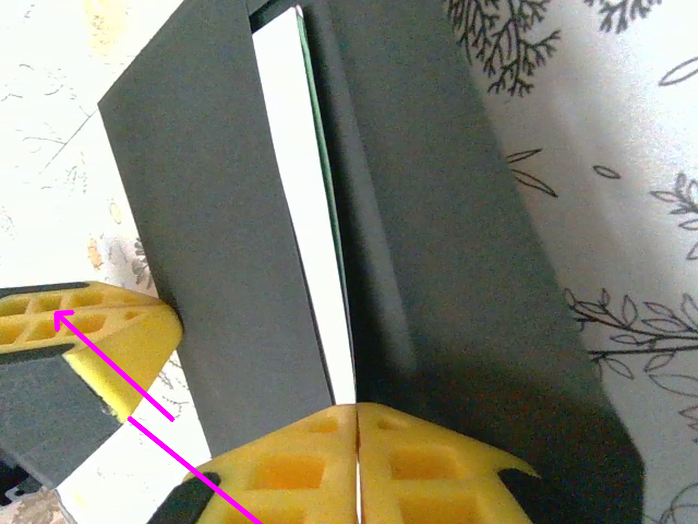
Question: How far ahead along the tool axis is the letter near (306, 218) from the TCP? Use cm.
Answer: Approximately 2.4 cm

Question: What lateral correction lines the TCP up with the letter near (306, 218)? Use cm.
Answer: Left: 1.2 cm

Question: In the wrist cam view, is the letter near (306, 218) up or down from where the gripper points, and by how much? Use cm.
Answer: Up: 3.9 cm

